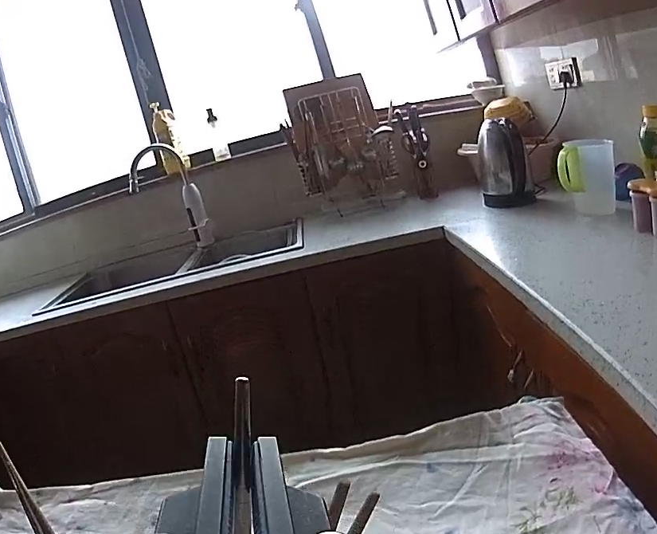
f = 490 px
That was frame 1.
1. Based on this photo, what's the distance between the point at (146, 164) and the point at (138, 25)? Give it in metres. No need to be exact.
0.6m.
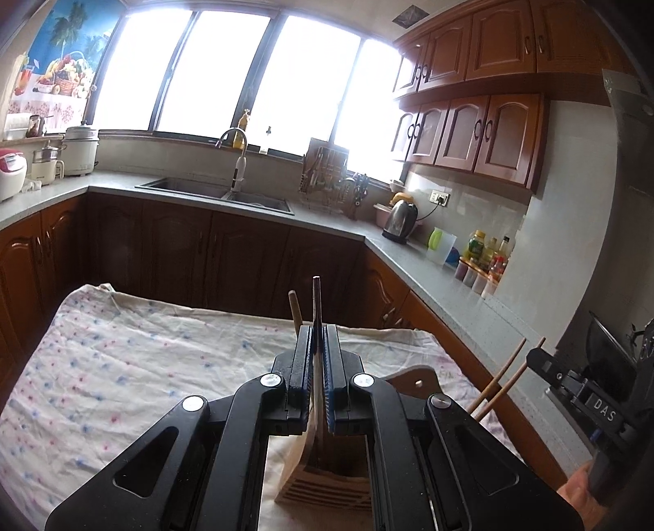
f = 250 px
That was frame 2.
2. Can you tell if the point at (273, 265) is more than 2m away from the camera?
No.
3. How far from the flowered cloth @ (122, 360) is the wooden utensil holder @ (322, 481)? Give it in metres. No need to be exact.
0.3m.
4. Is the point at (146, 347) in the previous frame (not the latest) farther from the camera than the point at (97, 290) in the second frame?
Yes.
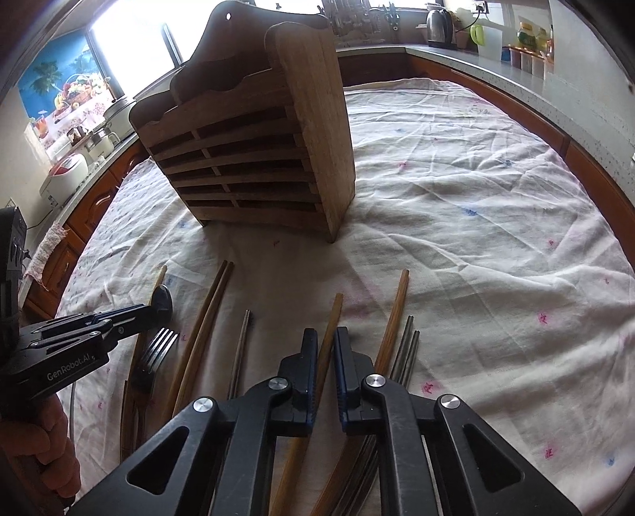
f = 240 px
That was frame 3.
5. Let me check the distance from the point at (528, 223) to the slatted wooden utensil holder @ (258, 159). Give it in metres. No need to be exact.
0.2m.
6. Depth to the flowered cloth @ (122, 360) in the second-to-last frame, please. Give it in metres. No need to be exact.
0.3m.
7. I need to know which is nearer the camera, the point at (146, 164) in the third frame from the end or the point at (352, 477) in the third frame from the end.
The point at (352, 477) in the third frame from the end.
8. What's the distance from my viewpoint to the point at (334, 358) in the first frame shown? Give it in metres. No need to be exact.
1.2m.
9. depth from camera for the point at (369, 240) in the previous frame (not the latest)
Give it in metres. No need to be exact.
1.1m.
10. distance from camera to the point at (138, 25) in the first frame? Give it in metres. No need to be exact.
1.7m.
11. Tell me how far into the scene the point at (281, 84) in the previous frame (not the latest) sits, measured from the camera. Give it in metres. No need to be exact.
1.4m.
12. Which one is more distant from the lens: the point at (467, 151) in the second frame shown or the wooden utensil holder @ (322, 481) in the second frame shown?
The point at (467, 151) in the second frame shown.
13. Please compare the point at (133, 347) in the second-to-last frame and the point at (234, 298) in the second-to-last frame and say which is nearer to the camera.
The point at (133, 347) in the second-to-last frame.
